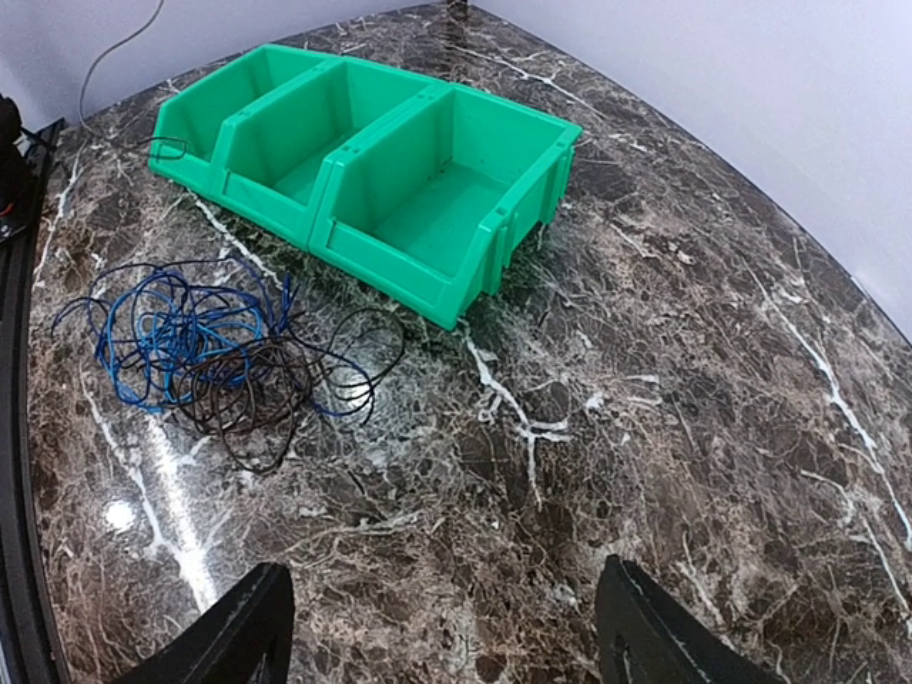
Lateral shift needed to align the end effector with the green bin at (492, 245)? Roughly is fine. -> right by 3 cm
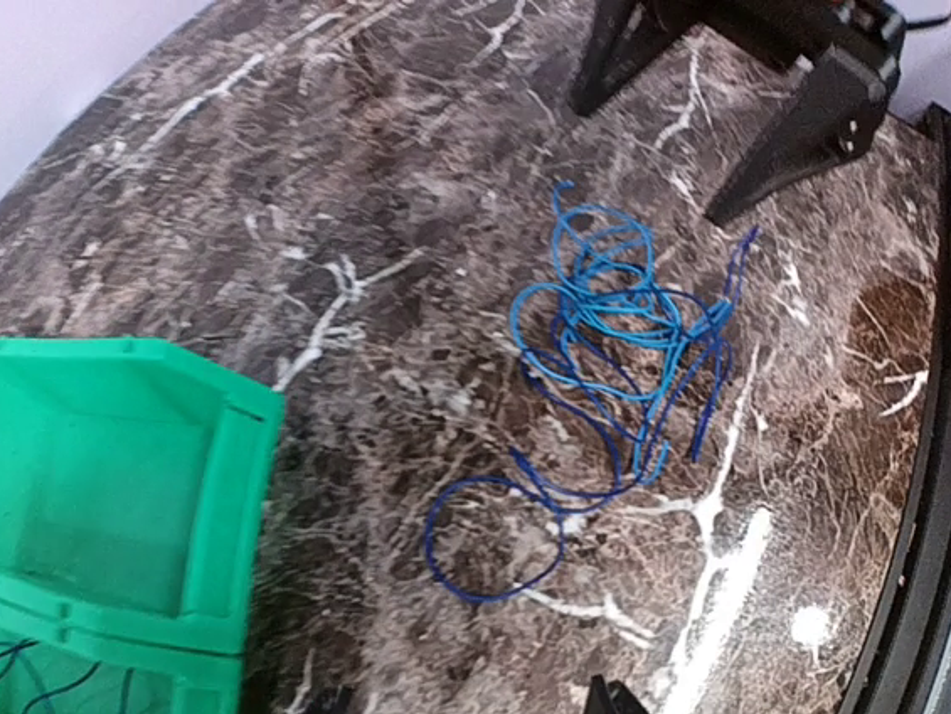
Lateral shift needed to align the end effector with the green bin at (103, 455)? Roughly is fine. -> left by 20 cm
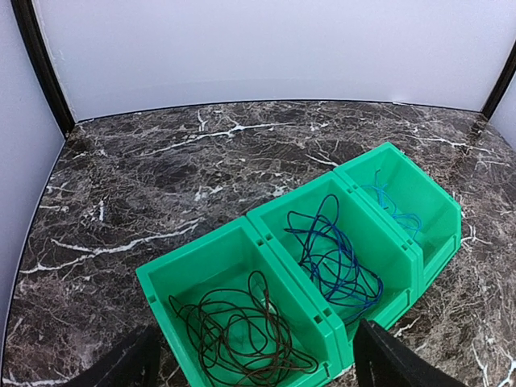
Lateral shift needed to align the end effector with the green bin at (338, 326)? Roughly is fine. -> right by 7 cm
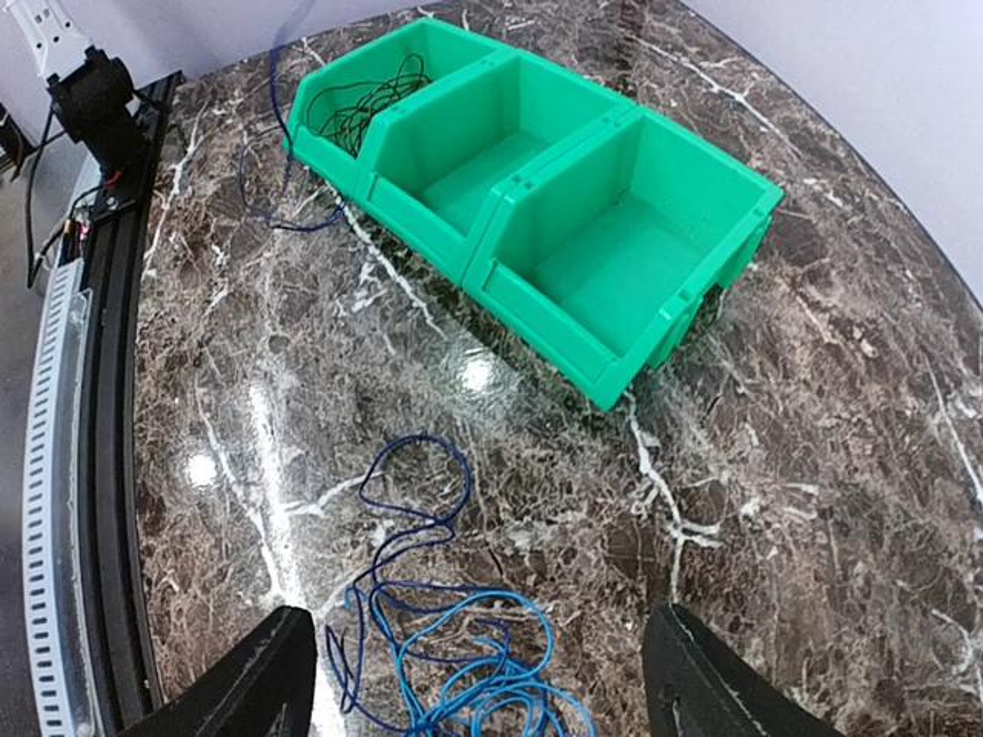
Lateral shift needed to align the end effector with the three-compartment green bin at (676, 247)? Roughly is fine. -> right by 15 cm
